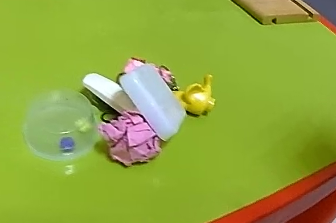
(1) Judging by the image, how wide do you think the crumpled pink paper ball at 130,137 is? (in centimeters)
Solution: 3.5 cm.
